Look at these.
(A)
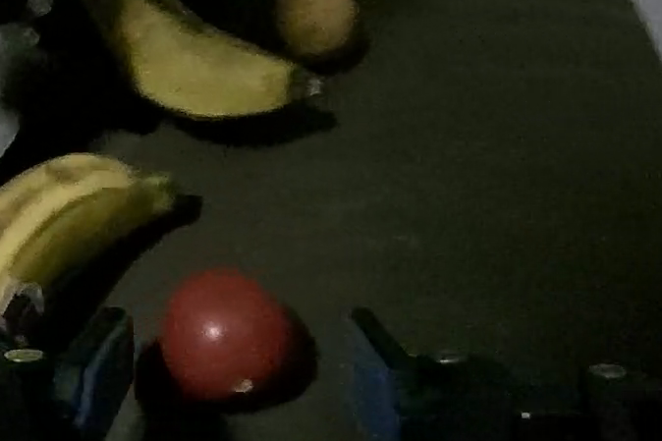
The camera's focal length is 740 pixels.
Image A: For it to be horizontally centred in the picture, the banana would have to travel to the right.
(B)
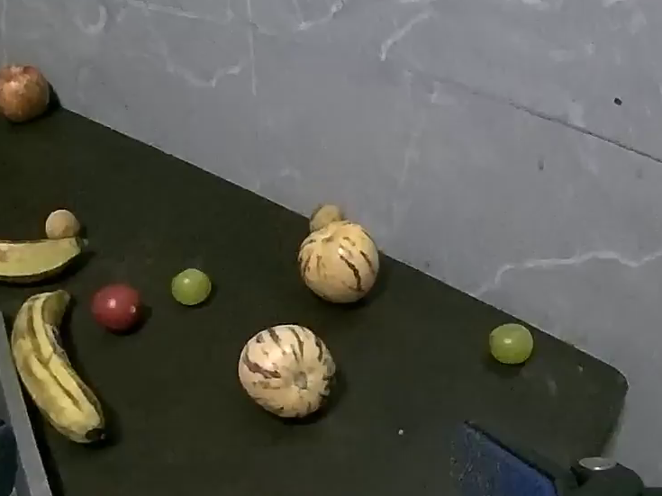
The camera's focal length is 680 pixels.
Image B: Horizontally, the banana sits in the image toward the left.
